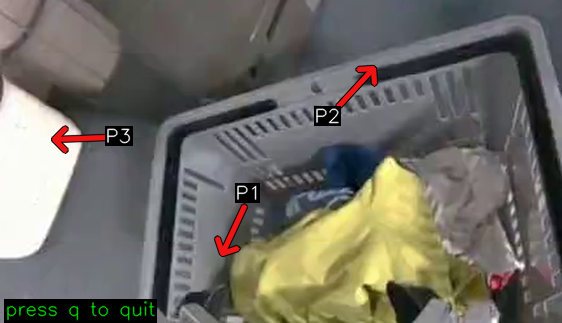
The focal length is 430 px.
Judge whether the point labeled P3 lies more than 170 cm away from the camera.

no

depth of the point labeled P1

approximately 45 cm

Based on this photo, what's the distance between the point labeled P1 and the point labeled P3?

approximately 46 cm

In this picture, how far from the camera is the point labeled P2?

approximately 33 cm

